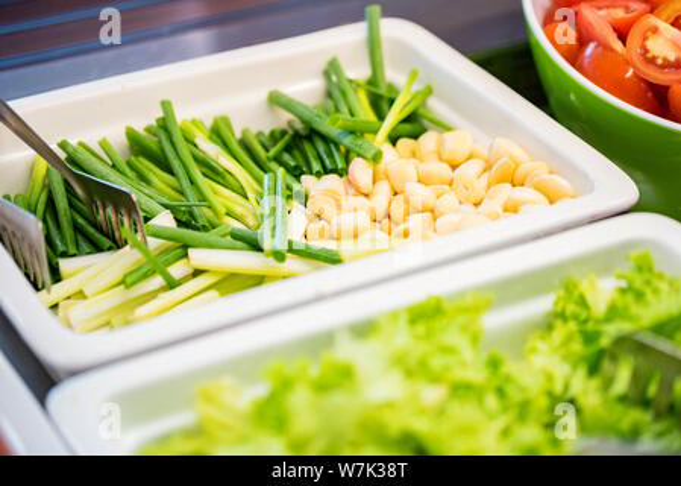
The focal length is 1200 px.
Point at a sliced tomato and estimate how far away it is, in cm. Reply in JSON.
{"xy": [616, 76], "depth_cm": 60.3}
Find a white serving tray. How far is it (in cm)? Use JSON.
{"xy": [316, 324], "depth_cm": 49.9}
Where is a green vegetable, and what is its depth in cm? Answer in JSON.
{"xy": [188, 160], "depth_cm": 60.7}
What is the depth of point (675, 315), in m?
0.478
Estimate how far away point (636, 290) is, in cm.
48.7
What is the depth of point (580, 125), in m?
0.619
